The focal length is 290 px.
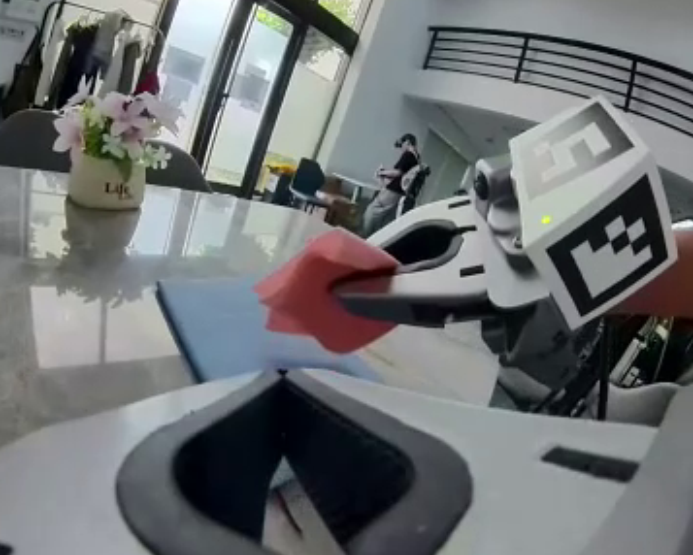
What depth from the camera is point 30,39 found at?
931mm

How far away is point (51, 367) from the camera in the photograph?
13.1cm

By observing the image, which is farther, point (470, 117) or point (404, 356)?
point (470, 117)

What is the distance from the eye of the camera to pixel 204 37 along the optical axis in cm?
219.1

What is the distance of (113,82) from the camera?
1.490 meters

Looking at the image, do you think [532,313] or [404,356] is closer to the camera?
[532,313]

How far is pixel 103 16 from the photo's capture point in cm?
123.3

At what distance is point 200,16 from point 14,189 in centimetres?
325.5

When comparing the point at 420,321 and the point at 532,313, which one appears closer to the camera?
the point at 532,313

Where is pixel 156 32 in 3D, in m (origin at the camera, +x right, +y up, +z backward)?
(-1.670, 2.271, -1.741)

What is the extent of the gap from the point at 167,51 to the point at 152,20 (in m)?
0.357

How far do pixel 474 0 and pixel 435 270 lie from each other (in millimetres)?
5817

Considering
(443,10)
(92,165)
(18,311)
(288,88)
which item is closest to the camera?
(18,311)

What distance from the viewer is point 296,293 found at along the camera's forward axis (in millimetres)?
207

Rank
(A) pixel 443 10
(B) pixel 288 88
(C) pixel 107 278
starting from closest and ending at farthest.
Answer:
(C) pixel 107 278
(B) pixel 288 88
(A) pixel 443 10

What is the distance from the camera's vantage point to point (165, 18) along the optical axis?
1.779 metres

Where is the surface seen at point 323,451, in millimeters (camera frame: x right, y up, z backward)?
(-5, -55, -88)

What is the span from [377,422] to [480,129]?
5.773 metres

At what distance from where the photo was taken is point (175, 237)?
1.209 feet

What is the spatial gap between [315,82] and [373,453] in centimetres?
426.8

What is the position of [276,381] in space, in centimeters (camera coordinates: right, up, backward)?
(-2.4, -3.8, -10.4)

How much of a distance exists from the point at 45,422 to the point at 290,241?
0.483m

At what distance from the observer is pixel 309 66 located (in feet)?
10.570
